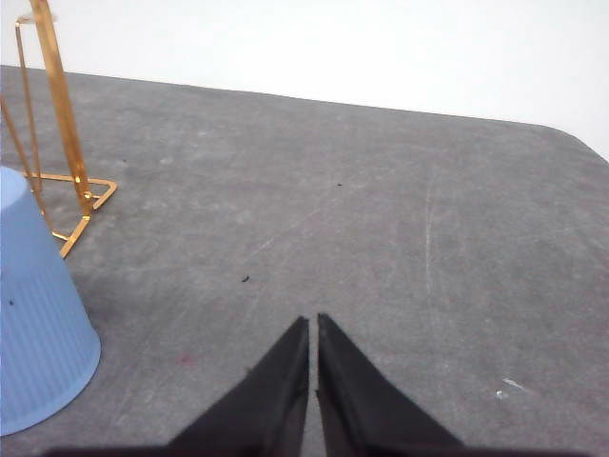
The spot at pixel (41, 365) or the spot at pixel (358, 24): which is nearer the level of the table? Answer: the spot at pixel (41, 365)
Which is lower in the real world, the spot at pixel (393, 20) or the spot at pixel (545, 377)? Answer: the spot at pixel (545, 377)
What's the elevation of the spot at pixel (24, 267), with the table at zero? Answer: approximately 8.1 centimetres
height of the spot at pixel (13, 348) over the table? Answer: approximately 4.7 centimetres
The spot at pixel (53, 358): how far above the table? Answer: approximately 2.9 centimetres
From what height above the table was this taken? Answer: approximately 20.8 centimetres
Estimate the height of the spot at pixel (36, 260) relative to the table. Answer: approximately 8.0 centimetres
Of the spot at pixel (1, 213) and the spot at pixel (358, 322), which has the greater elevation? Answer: the spot at pixel (1, 213)
